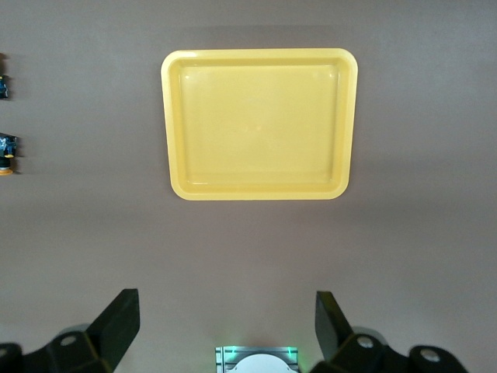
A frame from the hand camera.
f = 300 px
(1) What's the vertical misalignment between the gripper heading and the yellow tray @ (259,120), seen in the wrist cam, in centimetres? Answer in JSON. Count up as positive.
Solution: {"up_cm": 13.8}
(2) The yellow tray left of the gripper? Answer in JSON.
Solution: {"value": false}
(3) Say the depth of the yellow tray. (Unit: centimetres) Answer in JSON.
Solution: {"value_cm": 55.5}
